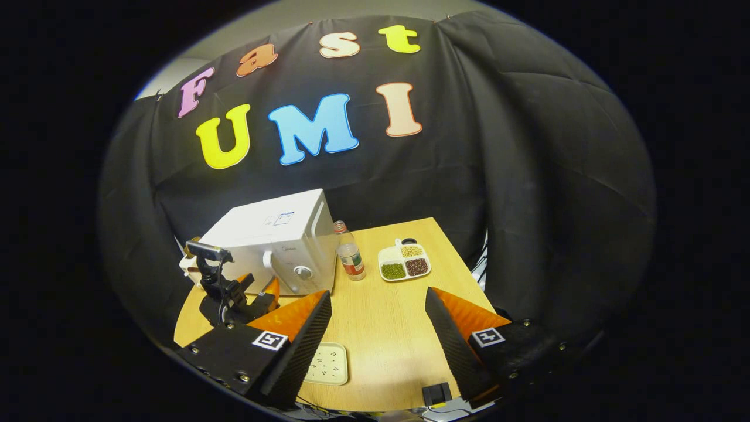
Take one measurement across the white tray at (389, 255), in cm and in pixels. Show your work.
True span ≈ 15.6 cm
Edge pixels: (378, 263), (426, 255)
Span in pixels = √((426 - 378)² + (263 - 255)²) = 49 px
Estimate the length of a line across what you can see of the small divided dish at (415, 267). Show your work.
True span ≈ 15.6 cm
Edge pixels: (378, 263), (426, 254)
Span in pixels = √((426 - 378)² + (263 - 254)²) = 49 px
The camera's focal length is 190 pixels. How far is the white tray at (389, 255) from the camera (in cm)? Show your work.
Distance = focal length × true span / span in pixels = 190 × 15.6 / 49 = 60.5 cm
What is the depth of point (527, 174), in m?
0.51
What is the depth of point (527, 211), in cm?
54.6
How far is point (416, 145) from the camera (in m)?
0.76
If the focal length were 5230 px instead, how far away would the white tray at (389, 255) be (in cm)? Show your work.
Distance = focal length × true span / span in pixels = 5230 × 15.6 / 49 = 1665.1 cm
